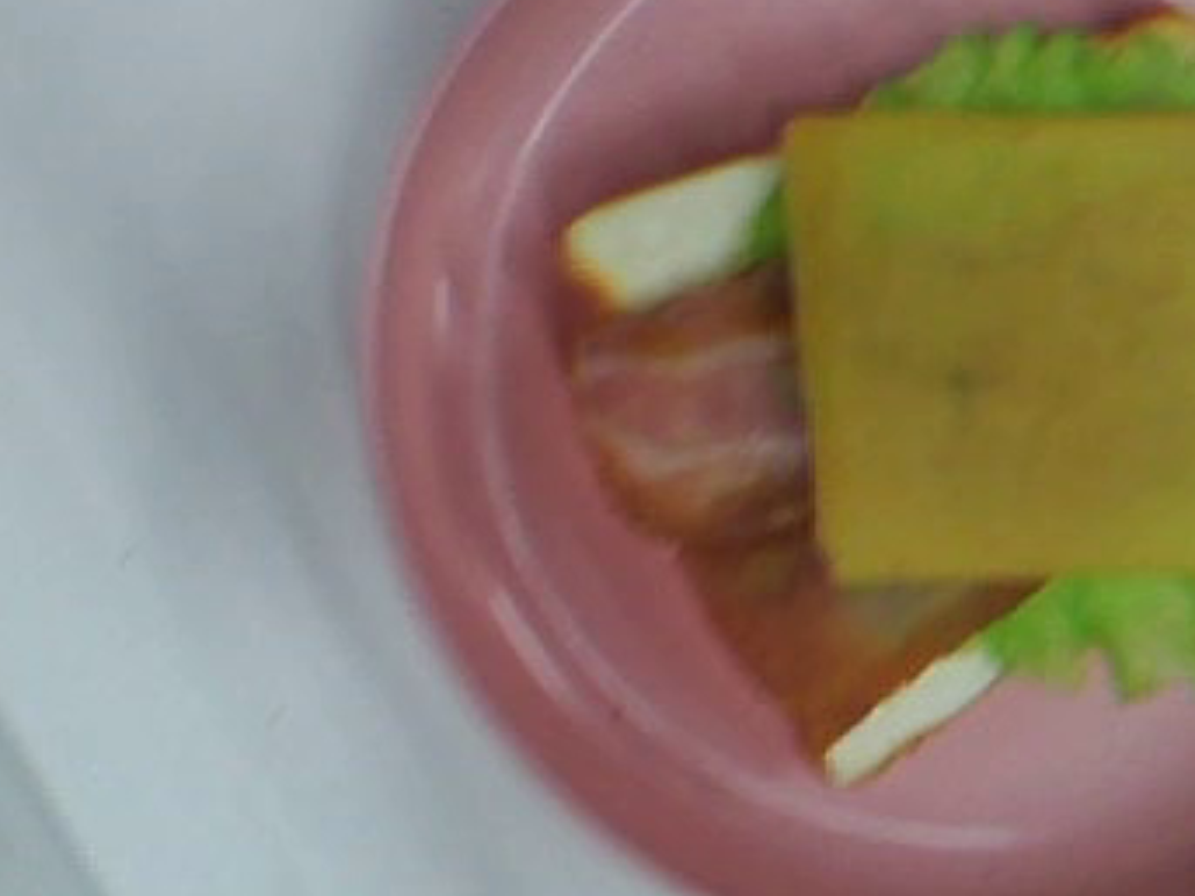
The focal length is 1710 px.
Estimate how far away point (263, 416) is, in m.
0.312
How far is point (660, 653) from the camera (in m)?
0.308
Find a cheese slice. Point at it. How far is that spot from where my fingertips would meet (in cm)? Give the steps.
Where the fingertips would meet: at (535, 801), depth ≈ 12.1 cm
Cheese slice: at (1057, 336), depth ≈ 28.6 cm
Forward = object depth − fingertip depth = 28.6 − 12.1 = 16.5 cm
Right of the fingertips ≈ 8.7 cm
Down from the fingertips ≈ -3.4 cm
Total distance = √(forward² + right² + down²) = √(16.5² + 8.7² + (-3.4)²) = 19.0 cm
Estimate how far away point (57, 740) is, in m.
0.308
